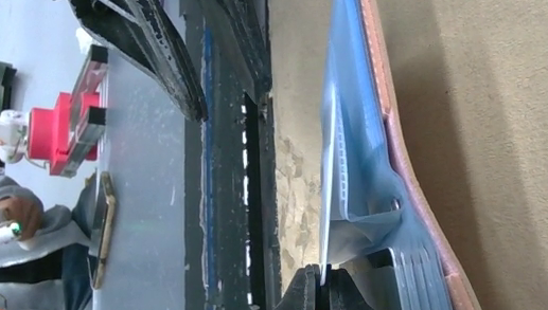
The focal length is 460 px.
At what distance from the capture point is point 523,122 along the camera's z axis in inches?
5.40

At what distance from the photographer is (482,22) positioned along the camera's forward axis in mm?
155

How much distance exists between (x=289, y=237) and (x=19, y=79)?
109.01 inches

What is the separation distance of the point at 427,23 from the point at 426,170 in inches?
2.30

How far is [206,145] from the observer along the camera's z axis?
1.215 ft

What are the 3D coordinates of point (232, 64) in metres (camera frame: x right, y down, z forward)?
(-0.016, -0.036, 0.187)

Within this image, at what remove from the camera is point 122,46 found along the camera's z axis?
0.636 feet

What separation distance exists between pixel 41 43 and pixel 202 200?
2721 mm

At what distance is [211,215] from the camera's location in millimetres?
353

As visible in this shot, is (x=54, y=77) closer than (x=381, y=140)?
No

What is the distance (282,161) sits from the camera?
27.5 centimetres

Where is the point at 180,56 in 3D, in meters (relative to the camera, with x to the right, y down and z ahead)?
(-0.031, -0.033, 0.161)

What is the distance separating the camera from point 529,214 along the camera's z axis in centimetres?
13.2

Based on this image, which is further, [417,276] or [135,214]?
[135,214]

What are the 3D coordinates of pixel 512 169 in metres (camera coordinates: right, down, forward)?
(0.076, 0.005, 0.139)

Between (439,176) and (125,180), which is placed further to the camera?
(125,180)

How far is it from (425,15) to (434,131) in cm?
4.8

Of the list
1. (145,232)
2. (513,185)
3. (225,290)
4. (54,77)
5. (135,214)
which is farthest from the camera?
(54,77)

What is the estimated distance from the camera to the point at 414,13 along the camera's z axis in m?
0.18

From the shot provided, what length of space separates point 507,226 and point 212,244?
0.24 meters

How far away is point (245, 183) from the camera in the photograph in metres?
0.31

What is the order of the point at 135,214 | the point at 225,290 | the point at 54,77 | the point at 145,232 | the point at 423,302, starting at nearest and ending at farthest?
the point at 423,302, the point at 225,290, the point at 145,232, the point at 135,214, the point at 54,77

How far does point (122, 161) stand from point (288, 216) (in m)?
0.44
